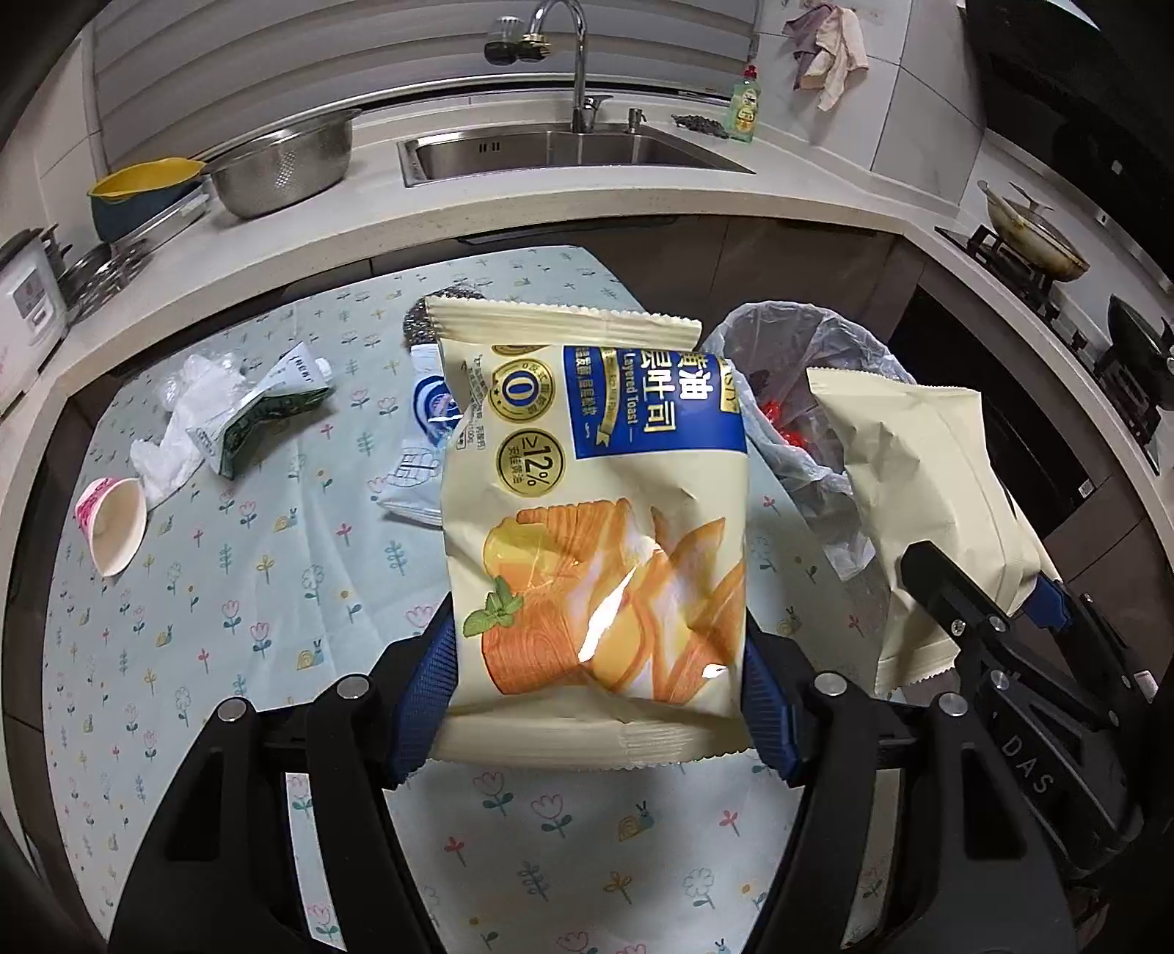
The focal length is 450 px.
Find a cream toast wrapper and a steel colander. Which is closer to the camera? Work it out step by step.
Cream toast wrapper: pixel (595, 478), depth ≈ 9.8 cm
Steel colander: pixel (287, 169), depth ≈ 41.4 cm
Depths: 9.8 < 41.4
Answer: cream toast wrapper
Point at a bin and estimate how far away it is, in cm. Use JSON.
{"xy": [808, 331], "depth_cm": 45.5}
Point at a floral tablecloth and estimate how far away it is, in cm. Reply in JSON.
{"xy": [257, 588], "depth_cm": 22.5}
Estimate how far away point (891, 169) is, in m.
0.70
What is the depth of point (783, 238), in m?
0.64
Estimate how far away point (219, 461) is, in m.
0.23
